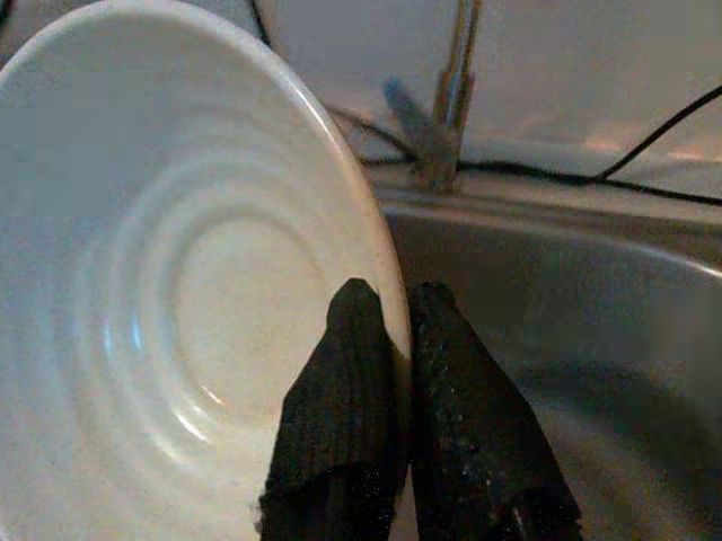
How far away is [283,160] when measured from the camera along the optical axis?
4.55 inches

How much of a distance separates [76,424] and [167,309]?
0.176 feet

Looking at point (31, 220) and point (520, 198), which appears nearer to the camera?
point (31, 220)

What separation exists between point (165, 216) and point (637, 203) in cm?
37.2

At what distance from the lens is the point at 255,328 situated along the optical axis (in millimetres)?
137

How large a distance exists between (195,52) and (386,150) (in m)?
0.292

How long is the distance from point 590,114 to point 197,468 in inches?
15.09

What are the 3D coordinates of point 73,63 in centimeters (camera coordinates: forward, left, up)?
(12.1, 7.6, 5.4)

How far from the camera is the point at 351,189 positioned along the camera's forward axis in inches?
3.13

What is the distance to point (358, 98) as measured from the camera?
1.223ft

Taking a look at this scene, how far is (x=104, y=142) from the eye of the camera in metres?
0.140

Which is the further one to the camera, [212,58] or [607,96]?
[607,96]

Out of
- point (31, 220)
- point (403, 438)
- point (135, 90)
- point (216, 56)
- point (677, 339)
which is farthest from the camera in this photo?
point (677, 339)

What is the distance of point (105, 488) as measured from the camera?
15.4cm

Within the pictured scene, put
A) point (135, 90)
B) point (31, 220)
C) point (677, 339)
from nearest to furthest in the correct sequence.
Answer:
1. point (135, 90)
2. point (31, 220)
3. point (677, 339)

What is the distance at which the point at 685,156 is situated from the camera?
373mm

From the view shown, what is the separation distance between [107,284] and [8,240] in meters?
0.033

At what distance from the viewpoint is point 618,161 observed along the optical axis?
1.257ft

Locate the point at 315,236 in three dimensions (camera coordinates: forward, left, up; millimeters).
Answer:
(118, 11, 8)

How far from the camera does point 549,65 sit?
35.6 centimetres

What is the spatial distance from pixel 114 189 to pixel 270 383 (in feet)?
0.270

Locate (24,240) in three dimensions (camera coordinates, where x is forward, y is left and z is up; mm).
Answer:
(152, 113, 8)
